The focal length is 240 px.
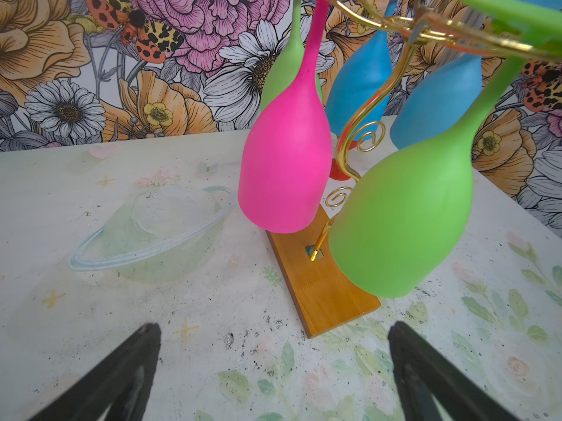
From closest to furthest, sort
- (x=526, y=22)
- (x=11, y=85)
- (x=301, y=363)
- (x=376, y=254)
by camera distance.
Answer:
1. (x=526, y=22)
2. (x=376, y=254)
3. (x=301, y=363)
4. (x=11, y=85)

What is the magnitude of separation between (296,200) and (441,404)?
0.464 ft

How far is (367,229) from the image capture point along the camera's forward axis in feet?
0.55

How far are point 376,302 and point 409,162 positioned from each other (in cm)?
27.2

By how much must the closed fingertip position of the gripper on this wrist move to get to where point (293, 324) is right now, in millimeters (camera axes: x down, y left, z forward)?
(104, -20, 249)

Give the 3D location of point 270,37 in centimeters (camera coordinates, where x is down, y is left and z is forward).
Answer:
(-36.2, 2.4, 51.6)

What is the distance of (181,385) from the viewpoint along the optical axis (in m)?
0.28

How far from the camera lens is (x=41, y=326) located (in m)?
0.30

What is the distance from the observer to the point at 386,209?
0.507 ft

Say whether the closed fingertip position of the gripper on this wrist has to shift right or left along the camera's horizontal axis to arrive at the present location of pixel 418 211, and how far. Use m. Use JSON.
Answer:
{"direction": "right", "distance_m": 0.085}

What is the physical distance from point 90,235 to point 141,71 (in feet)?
1.05

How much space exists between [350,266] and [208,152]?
0.46 metres

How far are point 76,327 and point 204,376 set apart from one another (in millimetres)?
176

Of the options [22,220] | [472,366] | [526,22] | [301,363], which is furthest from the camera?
[22,220]

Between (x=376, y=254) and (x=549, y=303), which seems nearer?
(x=376, y=254)

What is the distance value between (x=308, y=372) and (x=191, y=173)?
1.303 ft

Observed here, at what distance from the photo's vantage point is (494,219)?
550mm

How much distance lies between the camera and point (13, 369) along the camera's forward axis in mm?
268

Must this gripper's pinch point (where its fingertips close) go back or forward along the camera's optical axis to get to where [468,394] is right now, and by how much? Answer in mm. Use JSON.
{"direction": "back", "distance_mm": 30}

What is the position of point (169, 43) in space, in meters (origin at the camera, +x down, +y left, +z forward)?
(-0.311, 0.222, 0.456)

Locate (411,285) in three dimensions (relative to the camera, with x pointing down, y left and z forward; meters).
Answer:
(0.053, -0.099, 0.184)

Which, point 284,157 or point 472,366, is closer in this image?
point 284,157

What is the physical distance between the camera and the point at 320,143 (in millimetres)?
178

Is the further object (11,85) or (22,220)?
(11,85)

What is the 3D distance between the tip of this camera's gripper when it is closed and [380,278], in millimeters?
113

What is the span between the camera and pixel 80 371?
27.6 cm

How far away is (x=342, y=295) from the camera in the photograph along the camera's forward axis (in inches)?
14.18
